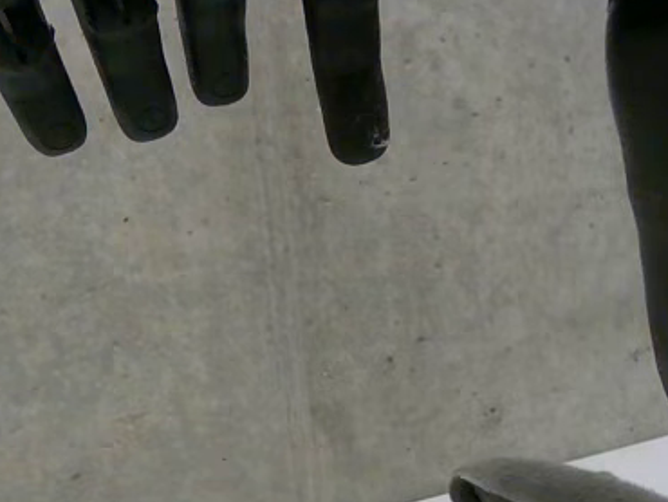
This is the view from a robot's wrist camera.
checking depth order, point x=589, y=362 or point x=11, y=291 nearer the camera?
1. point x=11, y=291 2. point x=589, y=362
1
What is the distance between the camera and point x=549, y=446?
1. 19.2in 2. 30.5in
2
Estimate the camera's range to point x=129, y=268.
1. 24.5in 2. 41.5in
1
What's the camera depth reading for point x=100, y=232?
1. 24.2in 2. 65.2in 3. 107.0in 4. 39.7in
1
